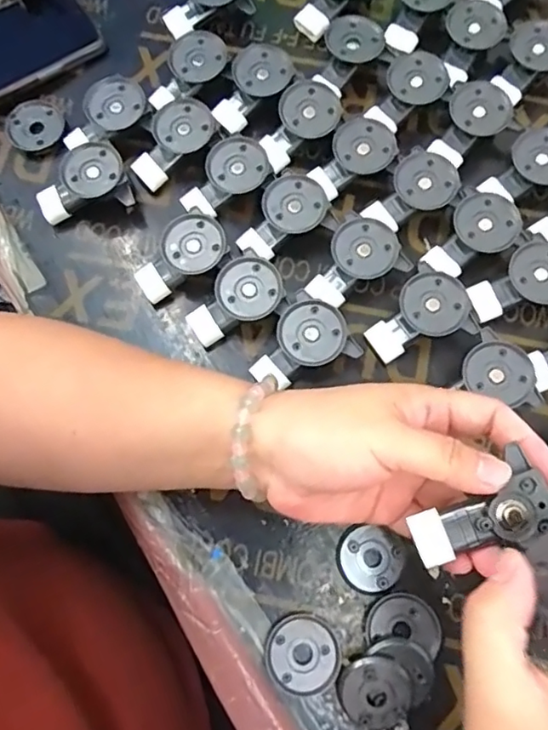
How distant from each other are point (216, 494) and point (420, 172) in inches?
10.15

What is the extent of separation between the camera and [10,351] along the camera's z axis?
32.6 centimetres

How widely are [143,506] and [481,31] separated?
16.46 inches

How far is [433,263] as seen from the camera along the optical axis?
0.385 metres

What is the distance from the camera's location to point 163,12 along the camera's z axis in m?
0.446

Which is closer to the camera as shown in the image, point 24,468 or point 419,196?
point 24,468

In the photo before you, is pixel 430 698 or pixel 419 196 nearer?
pixel 430 698

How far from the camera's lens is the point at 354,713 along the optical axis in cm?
31.9

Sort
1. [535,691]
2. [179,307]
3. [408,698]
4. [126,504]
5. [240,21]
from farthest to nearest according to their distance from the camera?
[240,21], [179,307], [126,504], [408,698], [535,691]

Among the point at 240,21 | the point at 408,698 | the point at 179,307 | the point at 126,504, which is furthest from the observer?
the point at 240,21

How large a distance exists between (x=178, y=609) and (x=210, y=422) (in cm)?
13.8

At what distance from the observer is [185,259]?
0.373 metres

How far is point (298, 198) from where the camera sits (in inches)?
15.06

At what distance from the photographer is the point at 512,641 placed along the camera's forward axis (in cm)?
20.8

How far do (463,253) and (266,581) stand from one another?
252 mm

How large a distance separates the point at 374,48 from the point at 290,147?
0.325 ft

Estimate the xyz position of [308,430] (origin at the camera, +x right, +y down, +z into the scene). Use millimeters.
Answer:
(16, 31, 263)

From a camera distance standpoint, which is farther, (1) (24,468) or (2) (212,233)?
(2) (212,233)

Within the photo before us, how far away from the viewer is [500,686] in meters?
0.207

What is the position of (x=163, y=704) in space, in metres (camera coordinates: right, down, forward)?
(-0.071, 0.220, 0.362)

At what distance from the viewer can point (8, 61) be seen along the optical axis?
0.469 meters

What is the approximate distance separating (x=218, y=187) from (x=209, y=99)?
7.9 centimetres

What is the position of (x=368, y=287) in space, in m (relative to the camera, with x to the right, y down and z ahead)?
(0.066, -0.054, 0.390)
